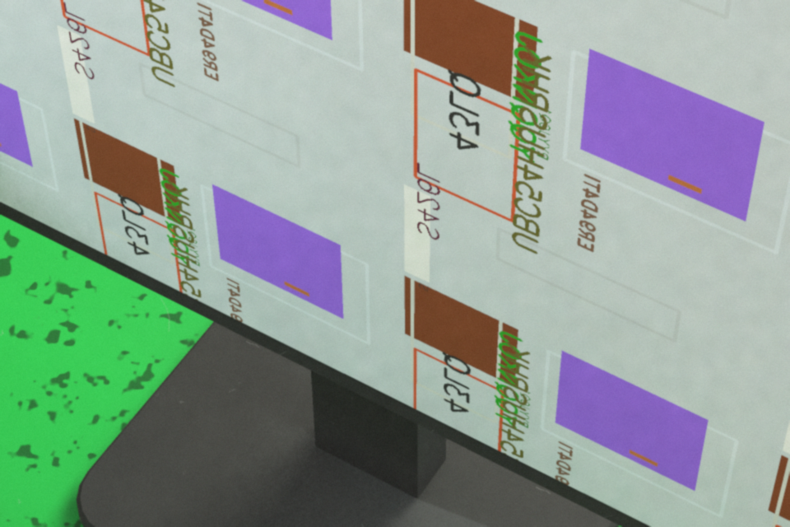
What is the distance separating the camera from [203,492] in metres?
0.966

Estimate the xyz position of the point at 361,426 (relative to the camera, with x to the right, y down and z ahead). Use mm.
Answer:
(-15, 73, 945)

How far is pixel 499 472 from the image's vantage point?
971mm

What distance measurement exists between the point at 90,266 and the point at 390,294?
0.884ft

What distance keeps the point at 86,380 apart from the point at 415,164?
1.004 feet

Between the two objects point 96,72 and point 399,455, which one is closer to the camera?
point 96,72

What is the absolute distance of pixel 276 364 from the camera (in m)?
1.011

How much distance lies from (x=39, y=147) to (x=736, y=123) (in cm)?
35.7

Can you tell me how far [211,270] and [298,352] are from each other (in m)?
0.052

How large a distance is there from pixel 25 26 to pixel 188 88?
81 millimetres

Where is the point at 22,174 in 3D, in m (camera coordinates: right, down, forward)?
(-0.163, -0.039, 0.934)

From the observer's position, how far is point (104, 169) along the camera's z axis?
892 mm

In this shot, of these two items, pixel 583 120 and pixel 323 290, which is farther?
pixel 323 290

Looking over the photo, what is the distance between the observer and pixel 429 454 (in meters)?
0.950

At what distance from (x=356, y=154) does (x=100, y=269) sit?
1.011 feet

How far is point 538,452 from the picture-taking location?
860 millimetres

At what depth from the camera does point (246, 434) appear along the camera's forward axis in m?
0.985

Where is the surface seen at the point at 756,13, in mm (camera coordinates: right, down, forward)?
(106, -74, 627)

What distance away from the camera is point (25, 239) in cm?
107.4

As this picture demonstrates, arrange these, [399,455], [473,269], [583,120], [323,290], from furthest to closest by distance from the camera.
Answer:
[399,455] > [323,290] > [473,269] > [583,120]

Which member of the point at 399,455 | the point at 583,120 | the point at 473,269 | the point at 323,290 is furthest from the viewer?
the point at 399,455

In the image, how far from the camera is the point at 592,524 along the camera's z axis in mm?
954
